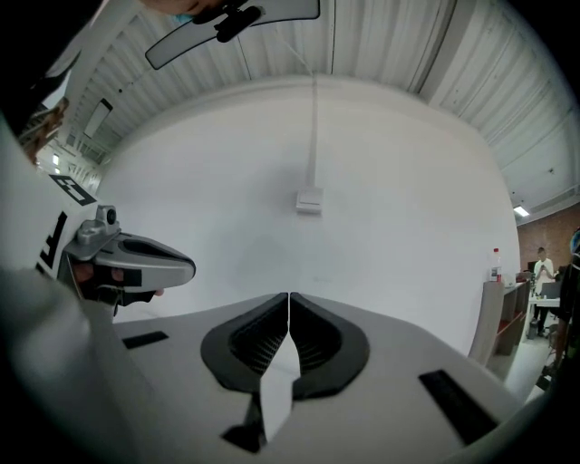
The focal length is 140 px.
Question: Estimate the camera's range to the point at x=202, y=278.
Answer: It's about 467 mm away.

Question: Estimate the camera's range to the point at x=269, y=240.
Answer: It's about 470 mm away.

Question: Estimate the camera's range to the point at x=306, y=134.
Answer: It's about 562 mm away.

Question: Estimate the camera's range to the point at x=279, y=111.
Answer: It's about 627 mm away.

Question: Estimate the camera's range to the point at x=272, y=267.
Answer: It's about 448 mm away.

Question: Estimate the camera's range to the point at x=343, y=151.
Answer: It's about 520 mm away.

